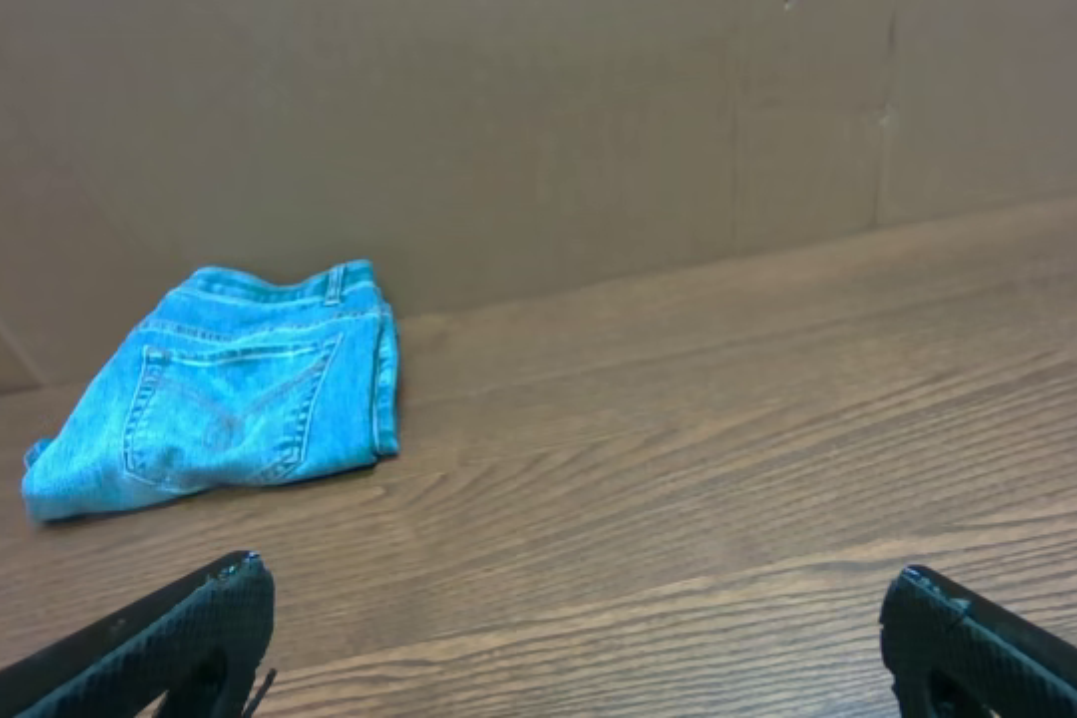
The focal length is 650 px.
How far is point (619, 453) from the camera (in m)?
0.40
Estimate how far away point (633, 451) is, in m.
0.40
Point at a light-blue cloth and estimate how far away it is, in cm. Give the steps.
Location: (242, 391)
Endpoints: (78, 403), (397, 350)
Apparent size = √((397 − 78)² + (403 − 350)²) = 323 px
Real size ≈ 21.8 cm
Distance from the camera = focal length × real size ÷ apparent size = 650 × 21.8 ÷ 323 = 43.9 cm
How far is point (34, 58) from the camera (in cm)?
46.6
